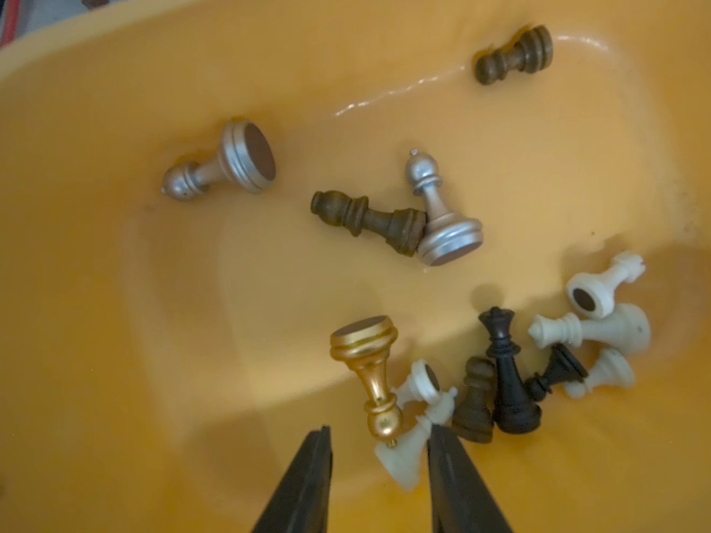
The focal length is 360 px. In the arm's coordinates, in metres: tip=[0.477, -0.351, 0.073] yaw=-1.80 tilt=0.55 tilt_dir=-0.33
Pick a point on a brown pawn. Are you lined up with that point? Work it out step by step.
Brown pawn: at (346, 212)
Going straight down, the gripper lands at: (375, 403)
Error right in the image ≈ -0.011 m
Error up in the image ≈ 0.064 m
Image right, in the arm's axes = (cos(yaw), sin(yaw)) = (cos(-1.80), sin(-1.80)) = (-0.227, -0.974)
Image up, in the arm's axes = (-sin(yaw), cos(yaw)) = (0.974, -0.227)
Move = error right × image right + error up × image up = -0.011 × (-0.227, -0.974) + 0.064 × (0.974, -0.227) = (0.065, -0.004) m
New position = tip + move = (0.477, -0.351) + (0.065, -0.004) = (0.542, -0.355) m
Length of the move = √(0.065² + (-0.004)²) = 0.065 m
Lined up (within 0.02 m)? 0.065 ≥ 0.02, so no
